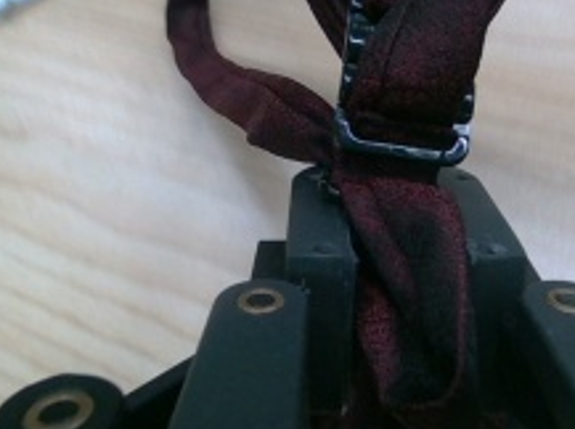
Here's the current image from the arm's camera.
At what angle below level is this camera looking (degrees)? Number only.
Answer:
72
